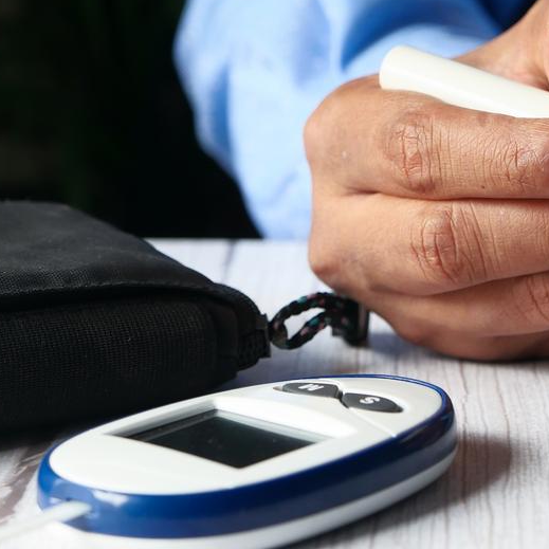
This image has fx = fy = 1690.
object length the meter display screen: 1.6 inches
